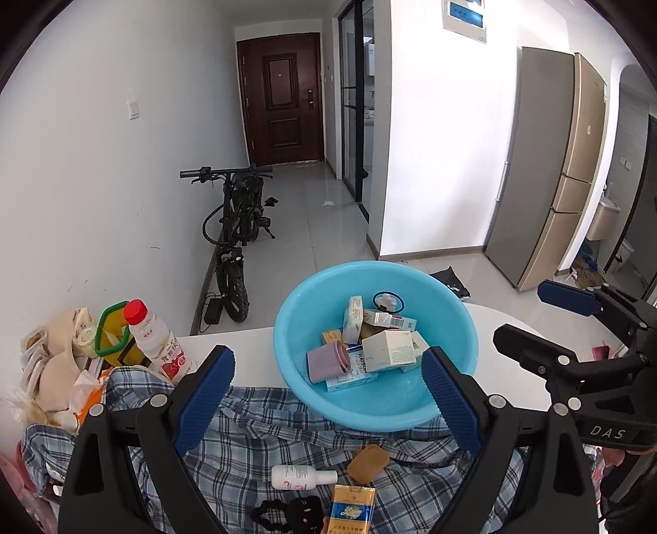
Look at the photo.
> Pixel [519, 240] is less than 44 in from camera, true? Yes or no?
No
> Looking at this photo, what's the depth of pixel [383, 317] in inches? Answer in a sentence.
It's about 16.1 in away.
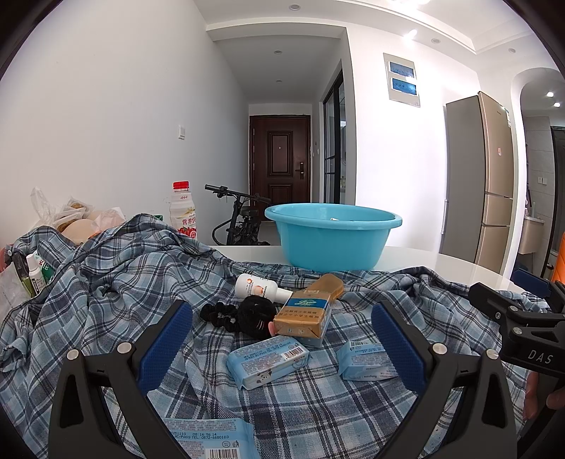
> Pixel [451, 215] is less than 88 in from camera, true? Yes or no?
Yes
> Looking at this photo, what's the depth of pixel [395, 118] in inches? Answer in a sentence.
It's about 54.8 in away.
